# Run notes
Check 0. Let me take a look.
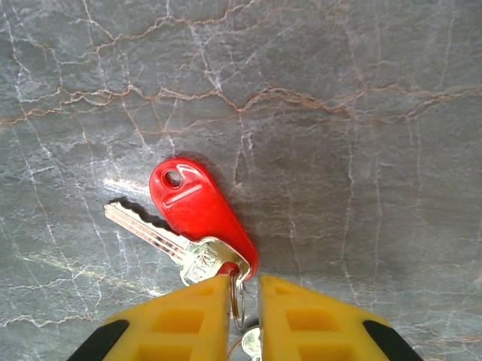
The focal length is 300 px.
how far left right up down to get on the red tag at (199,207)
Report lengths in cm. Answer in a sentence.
1.5 centimeters left and 2.2 centimeters up should do it.
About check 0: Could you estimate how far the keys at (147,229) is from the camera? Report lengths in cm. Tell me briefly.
10.1 centimeters or so.
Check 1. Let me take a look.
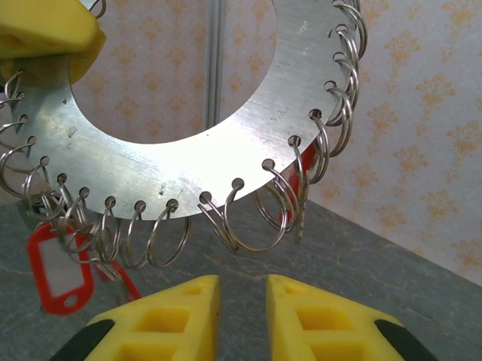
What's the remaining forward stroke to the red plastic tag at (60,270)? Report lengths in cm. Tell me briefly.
Around 3.1 centimeters to go.
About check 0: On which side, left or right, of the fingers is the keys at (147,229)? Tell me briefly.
From what I can see, left.
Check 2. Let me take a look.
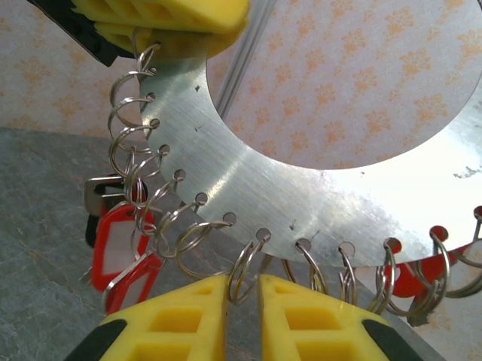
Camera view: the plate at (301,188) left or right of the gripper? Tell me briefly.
My answer: right.
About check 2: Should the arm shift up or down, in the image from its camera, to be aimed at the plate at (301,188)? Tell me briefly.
Looks like up.
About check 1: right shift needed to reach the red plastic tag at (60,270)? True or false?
False.
